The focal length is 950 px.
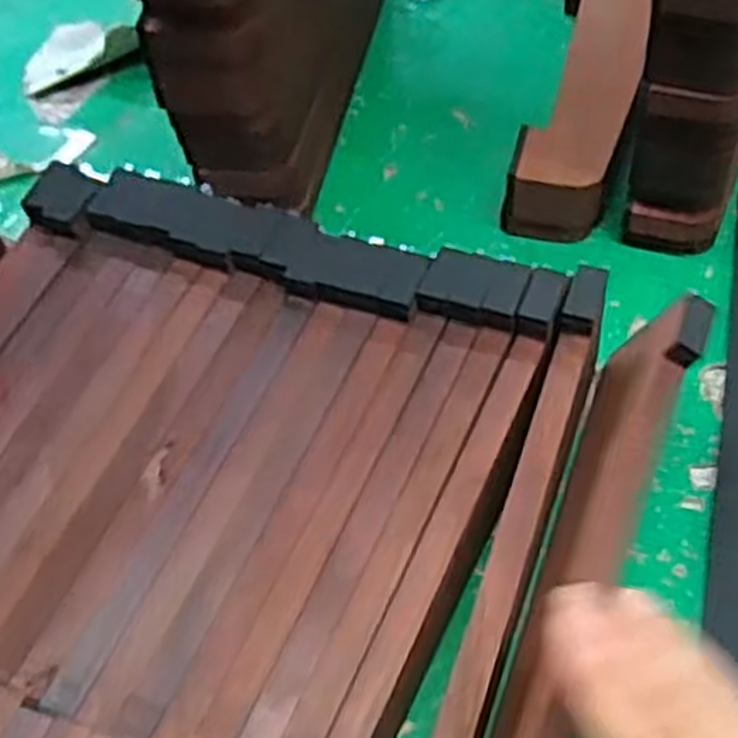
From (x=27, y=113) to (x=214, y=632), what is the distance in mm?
464

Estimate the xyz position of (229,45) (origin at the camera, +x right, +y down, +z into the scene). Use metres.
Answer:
(-0.066, -0.162, 0.524)

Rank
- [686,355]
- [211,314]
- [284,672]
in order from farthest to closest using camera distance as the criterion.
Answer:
1. [211,314]
2. [686,355]
3. [284,672]

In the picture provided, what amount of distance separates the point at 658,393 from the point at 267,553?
0.618 ft

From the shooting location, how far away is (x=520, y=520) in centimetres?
39.1

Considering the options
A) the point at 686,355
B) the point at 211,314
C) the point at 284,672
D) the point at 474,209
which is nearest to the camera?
the point at 284,672

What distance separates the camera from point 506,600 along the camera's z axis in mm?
371

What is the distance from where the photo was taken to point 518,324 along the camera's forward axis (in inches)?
17.38

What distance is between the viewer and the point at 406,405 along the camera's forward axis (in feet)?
1.422

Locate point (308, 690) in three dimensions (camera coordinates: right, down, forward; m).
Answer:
(-0.023, 0.124, 0.363)

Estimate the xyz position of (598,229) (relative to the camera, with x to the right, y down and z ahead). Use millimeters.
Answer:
(145, -87, 591)

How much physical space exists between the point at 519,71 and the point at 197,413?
16.30 inches

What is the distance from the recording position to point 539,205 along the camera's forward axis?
57.0 centimetres

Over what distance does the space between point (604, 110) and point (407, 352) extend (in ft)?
0.833

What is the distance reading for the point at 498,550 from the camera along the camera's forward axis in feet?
1.263

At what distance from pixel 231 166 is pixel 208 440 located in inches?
7.54

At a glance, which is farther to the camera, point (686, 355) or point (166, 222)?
point (166, 222)

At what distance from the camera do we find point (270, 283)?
0.483 meters

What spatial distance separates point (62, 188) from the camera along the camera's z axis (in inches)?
20.48

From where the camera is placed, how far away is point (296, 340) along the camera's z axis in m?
0.463

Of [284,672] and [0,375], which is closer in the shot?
[284,672]

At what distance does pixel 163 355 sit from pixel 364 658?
179mm

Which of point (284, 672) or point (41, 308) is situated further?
point (41, 308)
